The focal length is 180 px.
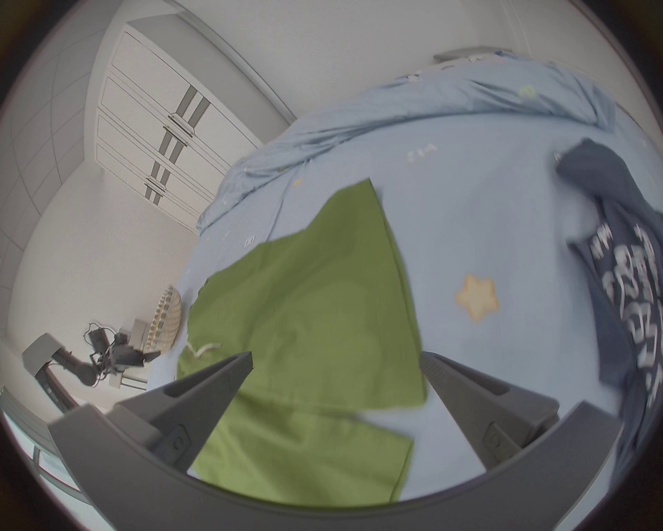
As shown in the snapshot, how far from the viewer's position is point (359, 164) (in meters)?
0.31

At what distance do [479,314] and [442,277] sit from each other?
0.147 feet

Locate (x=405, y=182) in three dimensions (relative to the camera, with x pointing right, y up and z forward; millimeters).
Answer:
(104, 113, 219)

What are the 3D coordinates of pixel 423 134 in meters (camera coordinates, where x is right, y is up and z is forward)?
(0.167, 0.232, 0.249)

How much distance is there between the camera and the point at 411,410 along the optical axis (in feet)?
0.34

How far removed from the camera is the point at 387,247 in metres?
0.18

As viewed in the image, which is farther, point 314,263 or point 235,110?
point 235,110

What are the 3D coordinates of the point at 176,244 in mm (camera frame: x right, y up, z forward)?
(-1849, 264, 1749)

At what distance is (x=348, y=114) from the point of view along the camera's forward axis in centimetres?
34.5

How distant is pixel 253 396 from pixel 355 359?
13.0 cm

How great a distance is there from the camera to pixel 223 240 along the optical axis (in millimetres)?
559

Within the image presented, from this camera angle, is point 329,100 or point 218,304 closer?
point 218,304

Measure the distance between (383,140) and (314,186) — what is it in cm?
17.3

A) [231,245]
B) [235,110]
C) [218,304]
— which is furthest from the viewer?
[235,110]

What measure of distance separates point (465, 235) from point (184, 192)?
1.95 meters

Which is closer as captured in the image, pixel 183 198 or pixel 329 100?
pixel 329 100

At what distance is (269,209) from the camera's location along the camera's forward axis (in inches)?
17.36

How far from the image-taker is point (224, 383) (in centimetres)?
6.2

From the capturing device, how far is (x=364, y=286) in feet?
0.58

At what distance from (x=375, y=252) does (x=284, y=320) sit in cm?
13.7

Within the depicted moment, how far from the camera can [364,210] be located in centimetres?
22.1

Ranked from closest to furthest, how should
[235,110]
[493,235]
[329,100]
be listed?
[493,235]
[235,110]
[329,100]

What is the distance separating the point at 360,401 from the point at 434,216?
0.19m
